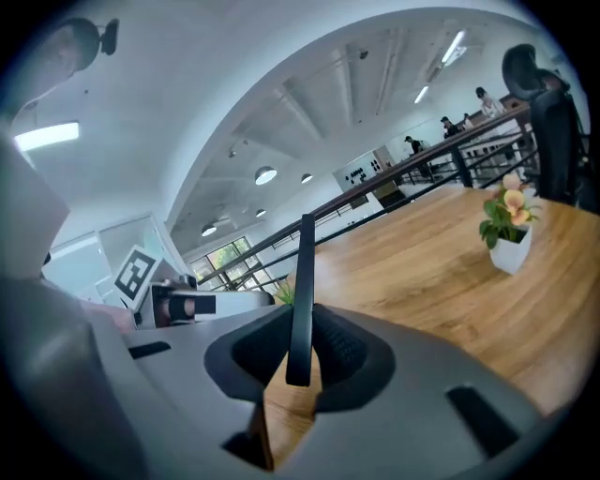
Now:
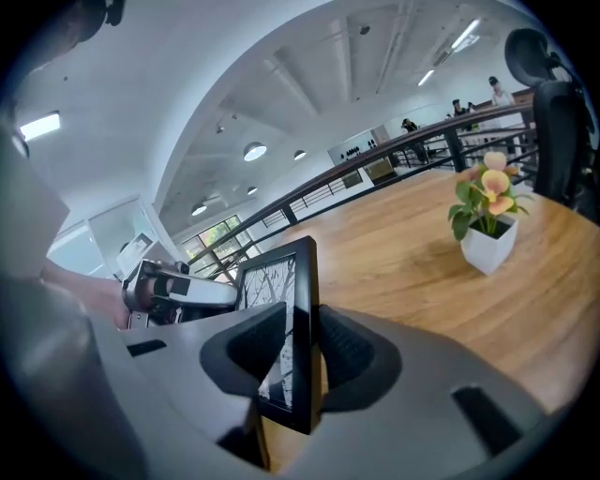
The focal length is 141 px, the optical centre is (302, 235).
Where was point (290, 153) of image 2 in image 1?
[297, 176]
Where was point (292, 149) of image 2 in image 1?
[299, 173]
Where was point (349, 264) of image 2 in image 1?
[391, 282]
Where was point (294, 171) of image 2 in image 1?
[302, 193]
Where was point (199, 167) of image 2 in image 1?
[210, 189]
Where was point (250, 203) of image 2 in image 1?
[259, 226]
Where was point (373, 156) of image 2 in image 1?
[386, 178]
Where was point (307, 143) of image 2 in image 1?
[313, 167]
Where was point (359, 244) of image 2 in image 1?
[395, 262]
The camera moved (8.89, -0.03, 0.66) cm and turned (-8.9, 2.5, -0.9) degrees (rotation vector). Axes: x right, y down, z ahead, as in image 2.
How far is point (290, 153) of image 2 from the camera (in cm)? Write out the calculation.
In image 1: (297, 176)
Lens distortion: too large to triangulate
Depth by eye ~ 538.0 cm
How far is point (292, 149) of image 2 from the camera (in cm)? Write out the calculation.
In image 1: (299, 173)
Lens distortion: too large to triangulate
Depth by eye ~ 535.3 cm
